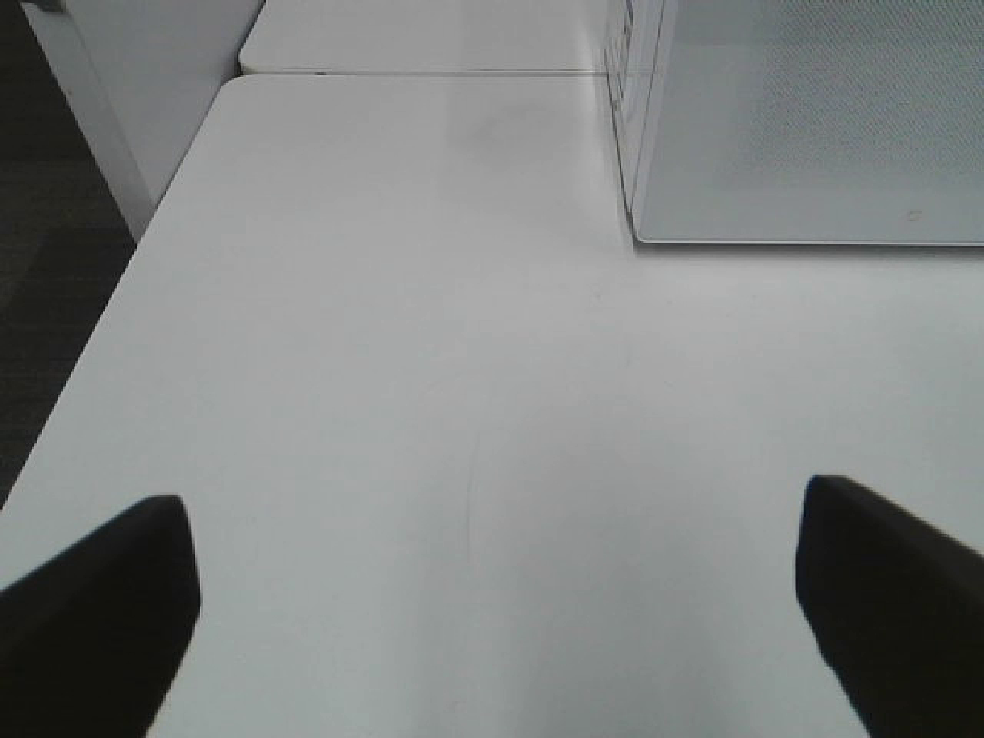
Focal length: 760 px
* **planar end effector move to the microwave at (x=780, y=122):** 178 millimeters to the right / 30 millimeters up
